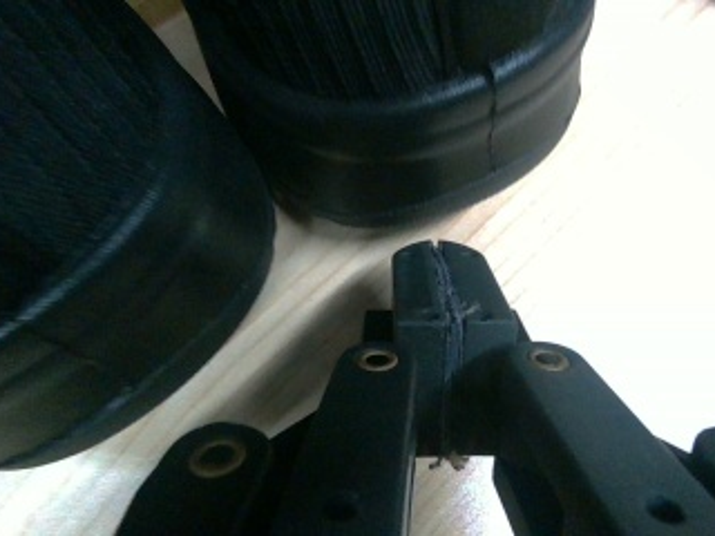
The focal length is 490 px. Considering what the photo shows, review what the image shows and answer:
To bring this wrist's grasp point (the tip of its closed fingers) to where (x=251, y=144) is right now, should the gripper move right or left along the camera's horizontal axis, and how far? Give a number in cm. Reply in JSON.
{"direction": "left", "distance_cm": 4.1}

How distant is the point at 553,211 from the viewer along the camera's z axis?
0.125 m

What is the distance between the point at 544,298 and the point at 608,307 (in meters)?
0.016

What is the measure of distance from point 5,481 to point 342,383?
0.303 feet

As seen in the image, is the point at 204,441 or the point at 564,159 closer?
the point at 204,441

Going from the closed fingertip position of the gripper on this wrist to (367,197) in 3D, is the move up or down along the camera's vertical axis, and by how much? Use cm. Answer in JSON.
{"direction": "up", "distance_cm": 2.3}

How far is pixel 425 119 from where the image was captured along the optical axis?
0.089 metres

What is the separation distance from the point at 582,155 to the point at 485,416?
8.6cm

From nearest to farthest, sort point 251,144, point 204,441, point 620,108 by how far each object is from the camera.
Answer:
point 204,441 < point 251,144 < point 620,108

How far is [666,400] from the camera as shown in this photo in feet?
0.360

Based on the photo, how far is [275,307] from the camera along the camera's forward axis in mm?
120

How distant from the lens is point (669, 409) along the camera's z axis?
10.9 centimetres

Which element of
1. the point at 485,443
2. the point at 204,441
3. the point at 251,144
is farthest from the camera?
the point at 251,144

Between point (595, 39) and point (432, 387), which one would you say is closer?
point (432, 387)

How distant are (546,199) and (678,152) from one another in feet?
0.137

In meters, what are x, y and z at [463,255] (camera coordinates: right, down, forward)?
(0.021, -0.002, 0.092)

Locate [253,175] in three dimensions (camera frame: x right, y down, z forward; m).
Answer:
(-0.024, -0.022, 0.116)

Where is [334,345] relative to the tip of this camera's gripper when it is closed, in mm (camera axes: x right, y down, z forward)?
(-22, 11, 4)

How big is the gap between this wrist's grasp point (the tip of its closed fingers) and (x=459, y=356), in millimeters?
36

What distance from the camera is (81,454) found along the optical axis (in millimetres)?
112

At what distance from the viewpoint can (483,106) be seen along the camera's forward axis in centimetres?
9.0

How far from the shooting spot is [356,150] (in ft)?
0.315

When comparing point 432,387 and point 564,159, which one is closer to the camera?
point 432,387

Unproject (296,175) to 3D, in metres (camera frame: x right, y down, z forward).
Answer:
(-0.014, -0.021, 0.111)

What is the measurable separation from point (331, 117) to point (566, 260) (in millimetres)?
71

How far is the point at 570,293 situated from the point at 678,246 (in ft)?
0.107

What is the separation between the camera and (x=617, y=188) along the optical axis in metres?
0.126
